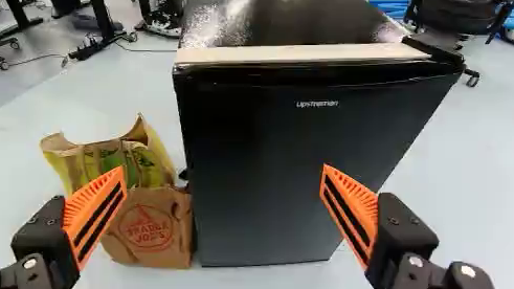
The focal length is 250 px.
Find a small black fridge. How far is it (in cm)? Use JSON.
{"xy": [292, 84], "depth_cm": 38.4}
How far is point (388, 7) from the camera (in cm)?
259.1
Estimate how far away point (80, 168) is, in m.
0.990
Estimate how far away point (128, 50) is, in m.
2.152
